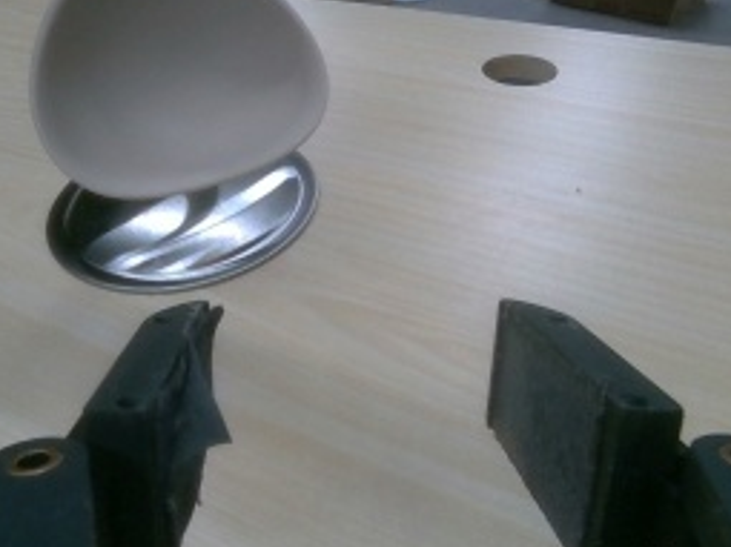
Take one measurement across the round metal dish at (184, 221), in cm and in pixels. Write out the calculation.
True size ≈ 13.5 cm
Opposite edges: (51, 247), (310, 213)
Size in pixels = √((310 - 51)² + (247 - 213)²) = 261 px
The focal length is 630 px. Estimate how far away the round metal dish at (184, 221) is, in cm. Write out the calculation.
Depth = focal length × true size / size in pixels = 630 × 13.5 / 261 = 32.6 cm
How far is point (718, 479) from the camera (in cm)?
6.3
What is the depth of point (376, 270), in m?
0.295
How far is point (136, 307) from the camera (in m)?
0.290
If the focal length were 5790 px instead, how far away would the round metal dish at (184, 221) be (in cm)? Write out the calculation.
Depth = focal length × true size / size in pixels = 5790 × 13.5 / 261 = 299.5 cm
